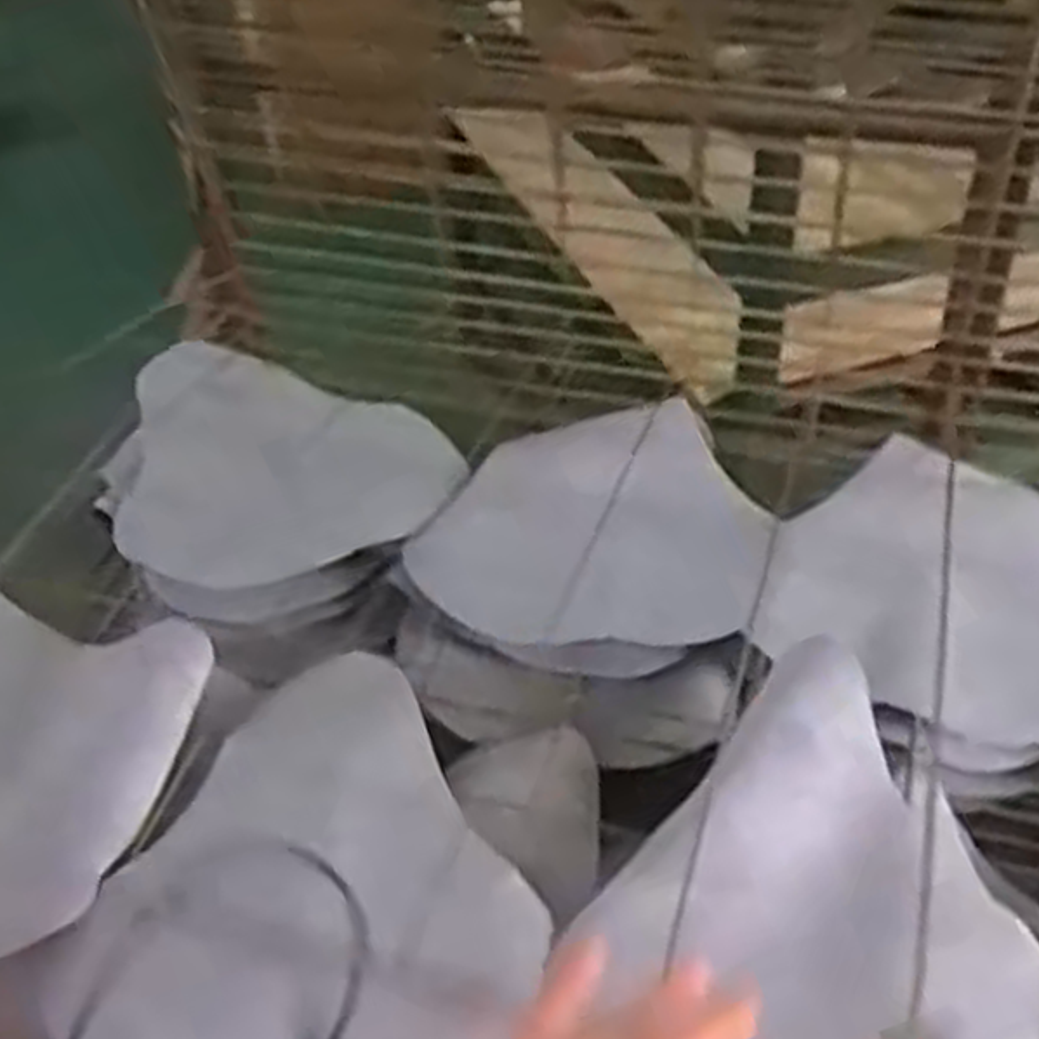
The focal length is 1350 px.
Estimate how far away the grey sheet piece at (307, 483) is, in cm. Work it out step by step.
Edges: (136, 380), (461, 485)
Actual size: about 22.8 cm
Size in pixels = sqrt((461 - 136)^2 + (485 - 380)^2) = 342 px
Depth = focal length * actual size / size in pixels = 1350 * 22.8 / 342 = 90.0 cm
